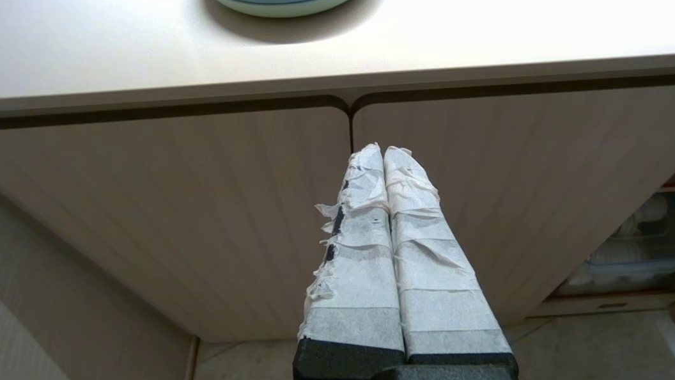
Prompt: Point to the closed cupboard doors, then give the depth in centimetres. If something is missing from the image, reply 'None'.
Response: (194, 208), 55.2 centimeters

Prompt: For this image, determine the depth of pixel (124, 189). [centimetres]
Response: 51.2 centimeters

